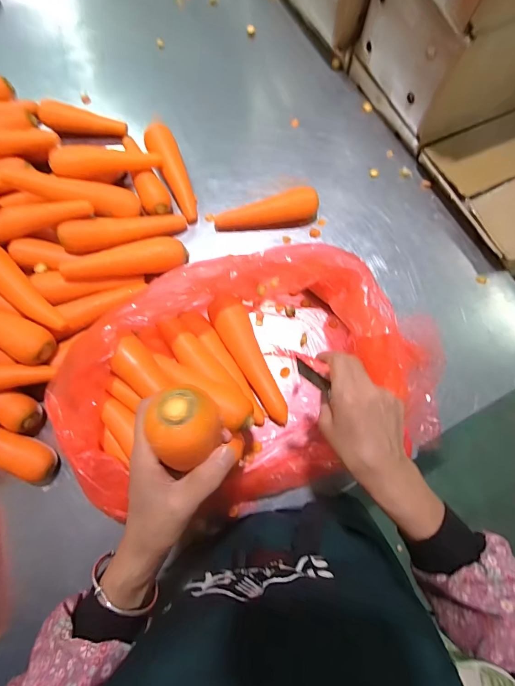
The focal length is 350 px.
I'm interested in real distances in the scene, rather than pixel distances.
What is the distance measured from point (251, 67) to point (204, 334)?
0.654 metres

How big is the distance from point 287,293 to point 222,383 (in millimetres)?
200

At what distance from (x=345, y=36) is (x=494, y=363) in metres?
0.667

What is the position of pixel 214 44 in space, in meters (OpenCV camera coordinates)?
(-0.099, -0.682, 0.766)

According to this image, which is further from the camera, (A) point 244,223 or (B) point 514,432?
(B) point 514,432

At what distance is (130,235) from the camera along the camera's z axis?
0.558m

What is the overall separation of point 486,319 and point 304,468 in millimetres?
389

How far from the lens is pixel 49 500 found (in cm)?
53.4

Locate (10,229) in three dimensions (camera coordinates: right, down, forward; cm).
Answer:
(-38.9, -17.9, 52.7)

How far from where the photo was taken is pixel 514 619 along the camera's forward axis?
29.0 cm

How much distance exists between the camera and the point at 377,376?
484mm

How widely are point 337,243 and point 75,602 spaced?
1.944ft

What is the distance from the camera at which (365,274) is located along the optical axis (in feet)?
1.587

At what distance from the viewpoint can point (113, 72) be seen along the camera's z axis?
0.728 m

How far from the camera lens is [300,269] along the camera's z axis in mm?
565

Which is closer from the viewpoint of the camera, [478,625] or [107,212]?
[478,625]

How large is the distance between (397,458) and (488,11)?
57.7 centimetres

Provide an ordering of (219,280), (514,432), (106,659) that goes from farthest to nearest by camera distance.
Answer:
(514,432)
(219,280)
(106,659)

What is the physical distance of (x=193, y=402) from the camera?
24.3 cm

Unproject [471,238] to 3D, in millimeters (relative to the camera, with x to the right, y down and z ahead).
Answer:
(378, -188, 624)

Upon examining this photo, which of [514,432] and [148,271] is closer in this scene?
[148,271]

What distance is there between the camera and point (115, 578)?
0.905 ft

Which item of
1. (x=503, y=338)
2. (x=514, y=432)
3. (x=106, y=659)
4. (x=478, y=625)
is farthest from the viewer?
(x=514, y=432)
